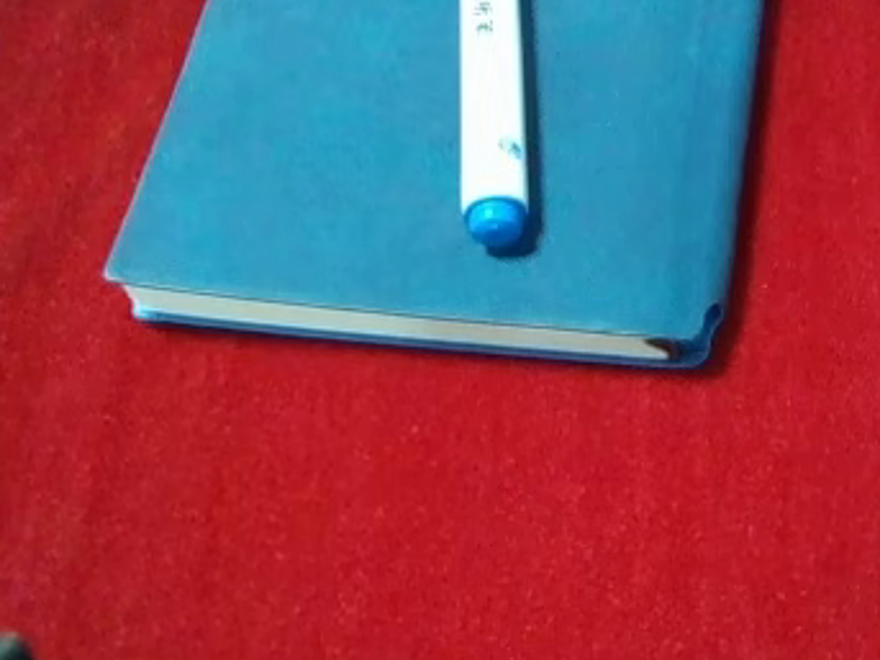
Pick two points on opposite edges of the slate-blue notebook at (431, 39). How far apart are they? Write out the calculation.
Actual size ≈ 15.1 cm
Opposite edges: (201, 18), (753, 70)
Size in the image = sqrt((753 - 201)^2 + (70 - 18)^2) = 554 px
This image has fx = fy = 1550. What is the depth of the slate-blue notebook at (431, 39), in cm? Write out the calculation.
Distance = focal length * actual size / size in the image = 1550 * 15.1 / 554 = 42.2 cm
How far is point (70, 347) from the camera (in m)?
0.39
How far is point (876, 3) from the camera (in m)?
0.44
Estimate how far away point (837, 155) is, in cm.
41.5
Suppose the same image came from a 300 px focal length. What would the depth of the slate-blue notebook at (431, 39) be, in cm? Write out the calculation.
Distance = focal length * actual size / size in the image = 300 * 15.1 / 554 = 8.2 cm
